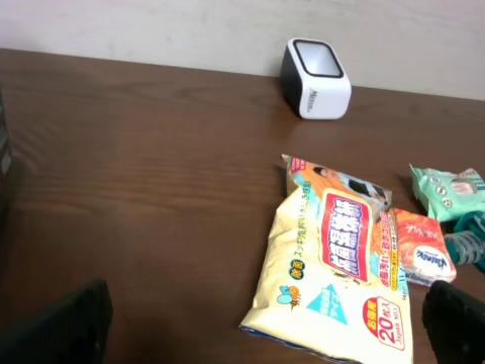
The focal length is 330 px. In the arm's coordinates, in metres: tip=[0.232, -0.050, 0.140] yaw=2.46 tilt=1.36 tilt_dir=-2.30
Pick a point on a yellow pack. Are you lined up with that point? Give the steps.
Yellow pack: pixel (330, 308)
Spot straight below the gripper: below the picture
Offset right in the picture ≈ 0.074 m
Offset up in the picture ≈ 0.073 m
Picture right, in the arm's axes = (cos(yaw), sin(yaw)) = (cos(2.46), sin(2.46)) = (-0.777, 0.630)
Picture up, in the arm's axes = (-sin(yaw), cos(yaw)) = (-0.630, -0.777)
Move = offset right × picture right + offset up × picture up = 0.074 × (-0.777, 0.630) + 0.073 × (-0.630, -0.777) = (-0.103, -0.010) m
New position = tip + move = (0.232, -0.050) + (-0.103, -0.010) = (0.129, -0.060) m
Length of the move = √((-0.103)² + (-0.010)²) = 0.103 m
Lined up (within 0.02 m)? 0.103 ≥ 0.02, so no
